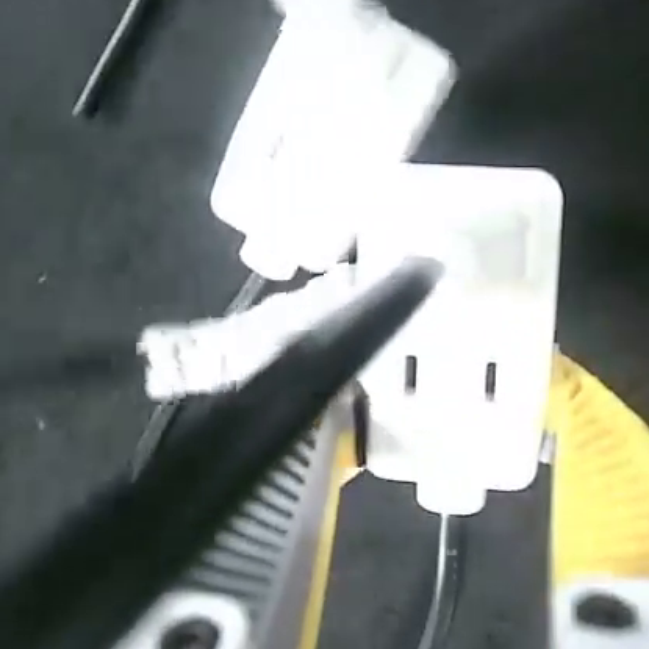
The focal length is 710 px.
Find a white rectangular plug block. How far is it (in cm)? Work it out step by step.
Location: (455, 388)
Edge pixels: (443, 511), (463, 166)
Apparent size = sqrt((463 - 443)^2 + (511 - 166)^2) = 346 px
Actual size ≈ 5.8 cm
Distance = focal length * actual size / apparent size = 710 * 5.8 / 346 = 11.9 cm
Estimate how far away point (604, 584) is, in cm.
8.0
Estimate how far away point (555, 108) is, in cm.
14.3
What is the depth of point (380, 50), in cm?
12.0
